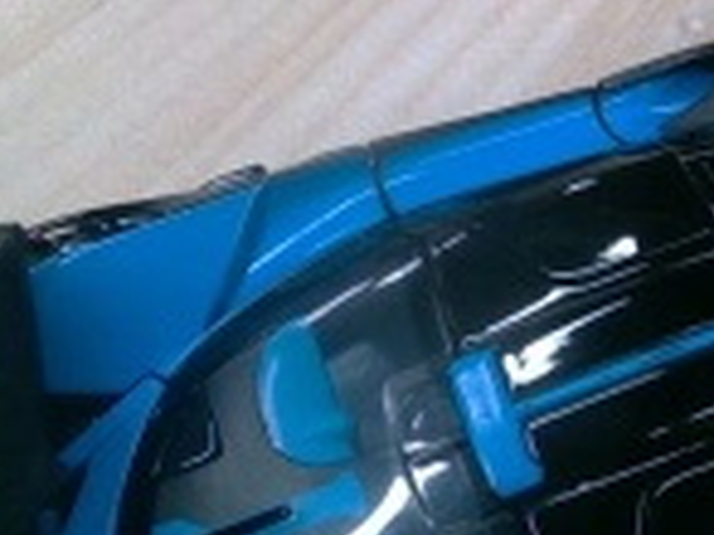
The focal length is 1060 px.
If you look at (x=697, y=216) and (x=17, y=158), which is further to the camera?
(x=17, y=158)

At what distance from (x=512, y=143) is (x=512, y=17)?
40 mm

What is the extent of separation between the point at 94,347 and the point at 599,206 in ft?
0.150

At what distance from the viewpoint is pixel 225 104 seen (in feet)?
0.442

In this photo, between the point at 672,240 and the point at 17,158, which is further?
the point at 17,158

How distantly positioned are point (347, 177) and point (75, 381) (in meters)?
0.032

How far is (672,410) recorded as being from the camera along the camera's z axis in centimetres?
8.5

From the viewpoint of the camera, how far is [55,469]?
0.290 feet

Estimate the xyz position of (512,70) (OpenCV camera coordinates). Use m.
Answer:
(0.021, -0.026, 0.136)

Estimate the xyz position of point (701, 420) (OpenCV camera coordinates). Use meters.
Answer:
(0.028, 0.013, 0.085)

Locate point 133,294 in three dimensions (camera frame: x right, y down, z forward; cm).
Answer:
(-1.9, 0.2, 9.6)

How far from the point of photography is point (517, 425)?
0.277 feet

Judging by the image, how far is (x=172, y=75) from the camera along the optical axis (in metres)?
0.136

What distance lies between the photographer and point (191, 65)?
0.449ft

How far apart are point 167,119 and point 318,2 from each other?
26 millimetres

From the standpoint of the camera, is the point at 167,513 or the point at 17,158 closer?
the point at 167,513

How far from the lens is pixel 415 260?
97mm

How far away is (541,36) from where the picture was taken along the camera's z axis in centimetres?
13.8

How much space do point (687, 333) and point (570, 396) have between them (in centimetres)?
1.1

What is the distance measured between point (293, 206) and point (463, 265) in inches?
0.76

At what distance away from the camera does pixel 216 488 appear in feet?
0.312
